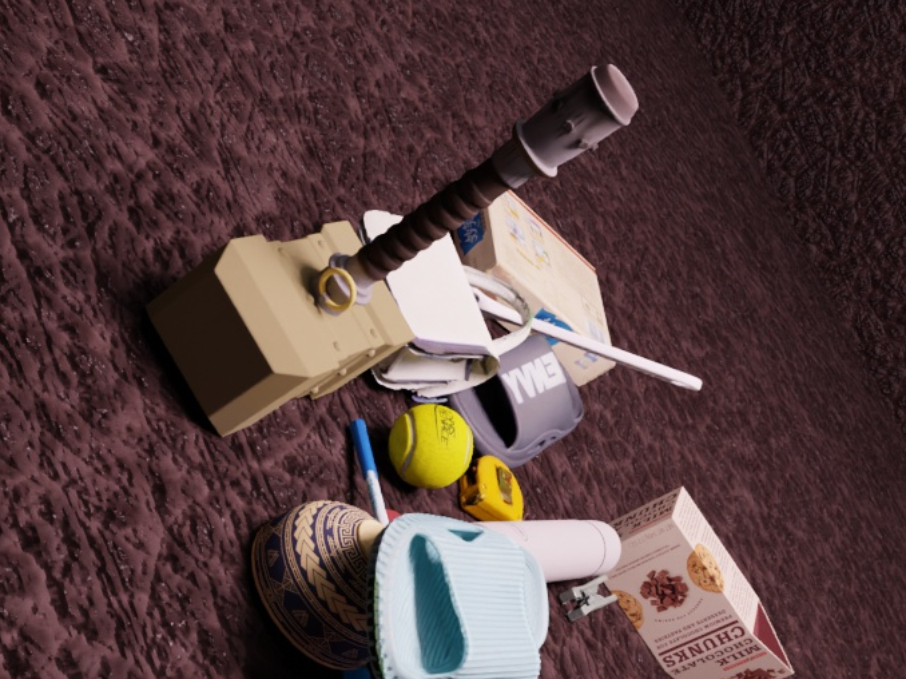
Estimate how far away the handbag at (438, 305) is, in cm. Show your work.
Edges: (447, 233), (447, 396)
Physical span across the line of sight ≈ 13.9 cm
Span in the image = 396 − 233 = 163 px
Focal length ≈ 1230 px
Depth = focal length × physical span / span in the image = 1230 × 13.9 / 163 = 104.9 cm
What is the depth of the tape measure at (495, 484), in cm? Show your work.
Edges: (491, 455), (491, 521)
Physical span across the line of sight ≈ 5.6 cm
Span in the image = 521 − 455 = 66 px
Depth = focal length × physical span / span in the image = 1230 × 5.6 / 66 = 104.4 cm
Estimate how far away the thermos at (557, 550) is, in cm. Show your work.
Edges: (477, 526), (613, 527)
Physical span across the line of sight ≈ 11.5 cm
Span in the image = √((613 − 477)² + (527 − 526)²) = 136 px
Depth = focal length × physical span / span in the image = 1230 × 11.5 / 136 = 104.0 cm
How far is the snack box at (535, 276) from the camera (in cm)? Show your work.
Edges: (475, 216), (613, 366)
Physical span across the line of sight ≈ 21.6 cm
Span in the image = √((613 − 475)² + (366 − 216)²) = 204 px
Depth = focal length × physical span / span in the image = 1230 × 21.6 / 204 = 130.2 cm
